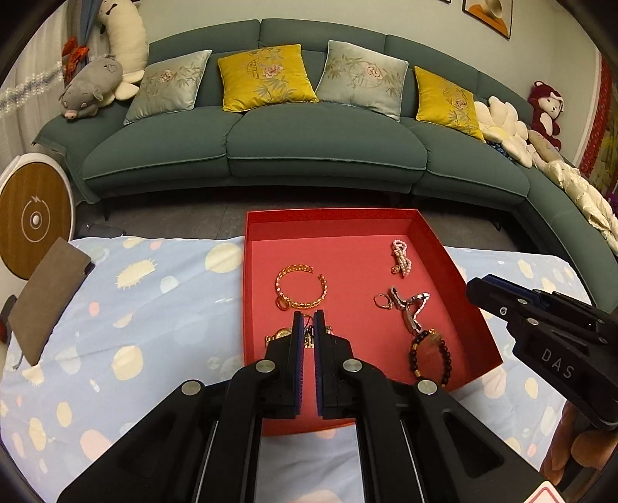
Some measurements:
Check which of the pale blue cloth at column 155, row 294 and the green sofa at column 309, row 143 is farther from the camera.

the green sofa

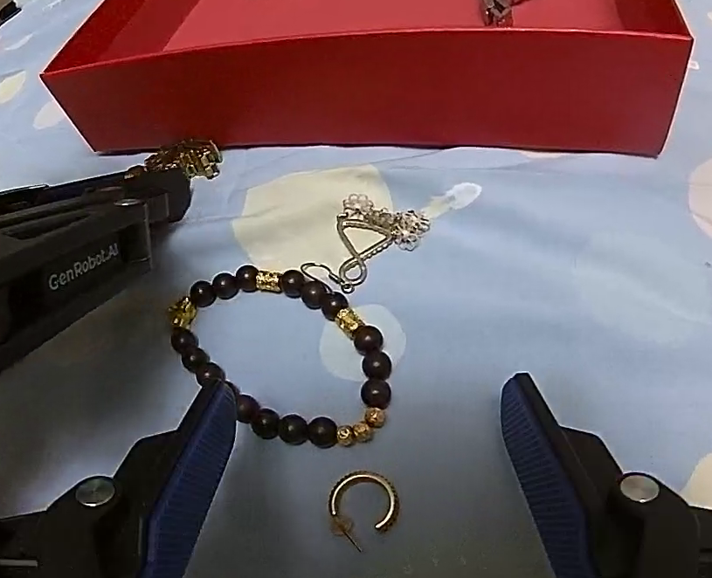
Check which of the little gold earring at column 362, row 504 and the spot at pixel column 228, row 79 is farther from the camera.

the spot at pixel column 228, row 79

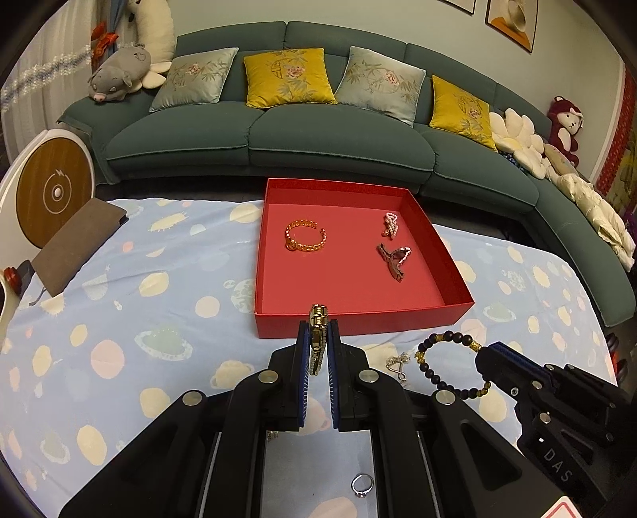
Check which of the spot at pixel column 504, row 245 and the red tray at column 358, row 318 is farther from the camera.

the spot at pixel column 504, row 245

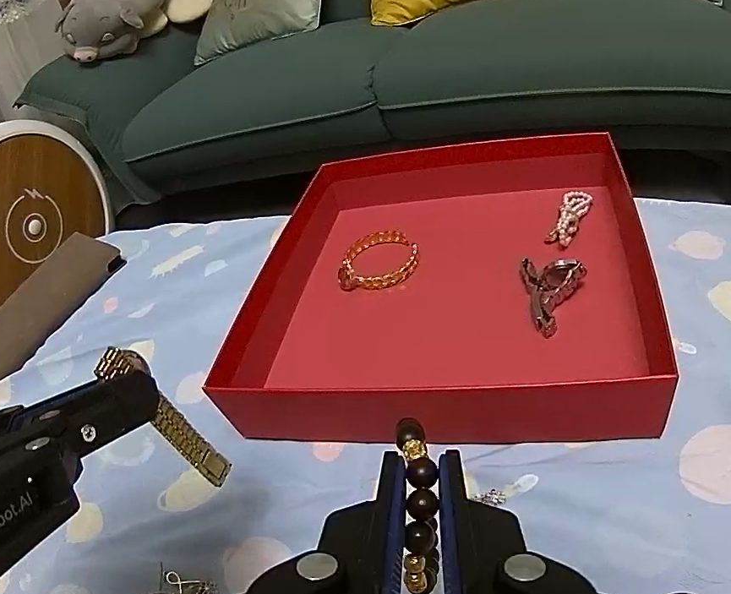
Check which of the spot at pixel column 161, row 79 and the spot at pixel column 439, row 240 is farther from the camera.

the spot at pixel column 161, row 79

